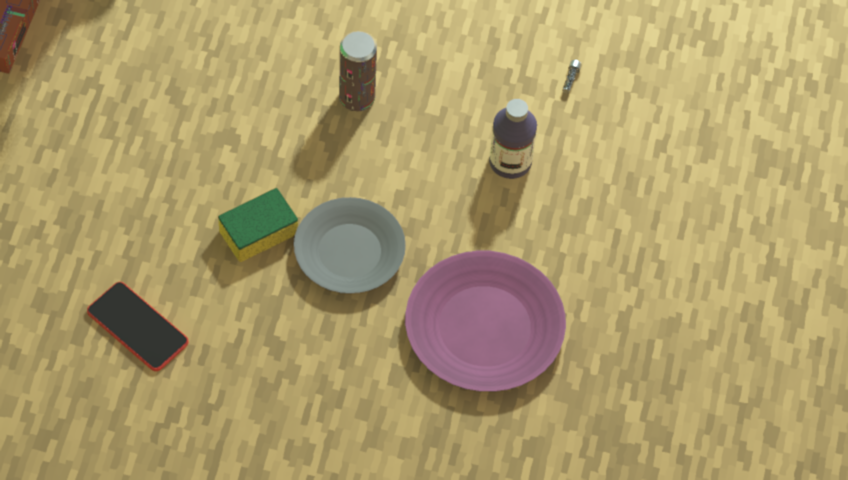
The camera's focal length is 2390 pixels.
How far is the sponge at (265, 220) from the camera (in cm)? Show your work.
True span ≈ 10.2 cm
Endpoints: (226, 240), (290, 208)
Span in the image = √((290 - 226)² + (240 - 208)²) = 72 px
Depth = focal length · true span / span in the image = 2390 · 10.2 / 72 = 338.6 cm
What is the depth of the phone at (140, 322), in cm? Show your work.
True span ≈ 6.6 cm
Endpoints: (122, 343), (153, 308)
Span in the image = √((153 - 122)² + (343 - 308)²) = 47 px
Depth = focal length · true span / span in the image = 2390 · 6.6 / 47 = 335.6 cm
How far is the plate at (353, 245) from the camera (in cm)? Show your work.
True span ≈ 15.5 cm
Endpoints: (294, 245), (405, 245)
Span in the image = 405 - 294 = 111 px
Depth = focal length · true span / span in the image = 2390 · 15.5 / 111 = 333.7 cm
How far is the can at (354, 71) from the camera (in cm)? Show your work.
True span ≈ 5.1 cm
Endpoints: (339, 71), (375, 71)
Span in the image = 375 - 339 = 36 px
Depth = focal length · true span / span in the image = 2390 · 5.1 / 36 = 338.6 cm
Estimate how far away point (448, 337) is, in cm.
328.9
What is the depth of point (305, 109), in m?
3.480
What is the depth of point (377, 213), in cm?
337.4
